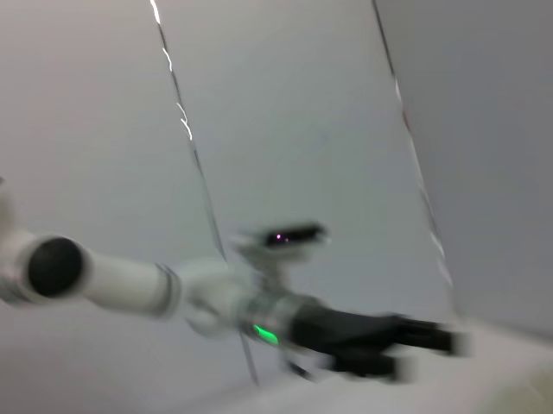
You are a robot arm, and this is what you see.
Which of the spot at (409, 255) or the spot at (13, 46) is the shorter distance from the camera?
[A] the spot at (13, 46) [B] the spot at (409, 255)
A
Camera distance of the spot at (526, 235)?
[A] 82.4 centimetres [B] 55.3 centimetres
A
Find the depth of the spot at (398, 108).
[A] 146.9 centimetres [B] 301.5 centimetres [C] 210.4 centimetres [D] 102.6 centimetres
D
Please report the distance between the lens and the spot at (314, 68).
[A] 309.1 centimetres [B] 550.2 centimetres [C] 173.7 centimetres [D] 97.6 centimetres
D
The spot at (409, 255) from the spot at (526, 235), distance?
[A] 14.2 centimetres [B] 7.6 centimetres [C] 26.6 centimetres
C
How long would a straight line from the spot at (314, 68) to the spot at (419, 81) be?
[A] 19.2 centimetres [B] 9.1 centimetres
A
